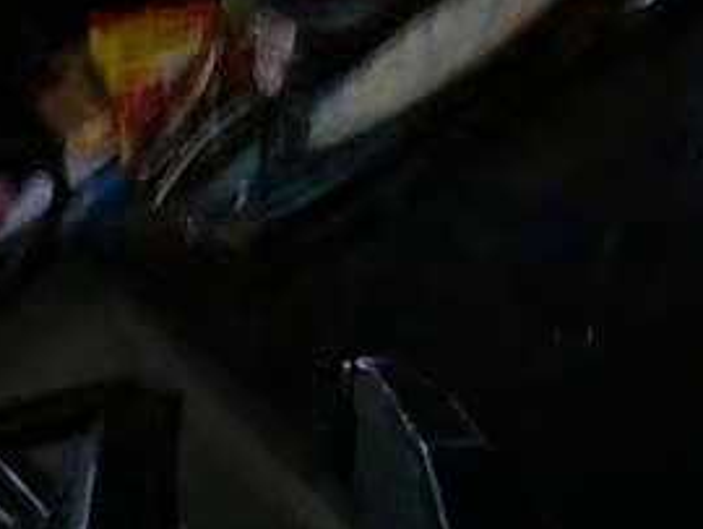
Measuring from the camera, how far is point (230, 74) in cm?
79.3

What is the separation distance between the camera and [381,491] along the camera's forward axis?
3.73 inches

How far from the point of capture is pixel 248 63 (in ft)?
2.570

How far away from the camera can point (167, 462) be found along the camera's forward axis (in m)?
0.090

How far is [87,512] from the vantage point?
79 millimetres

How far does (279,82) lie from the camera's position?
0.731 metres

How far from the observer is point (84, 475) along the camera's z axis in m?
0.084
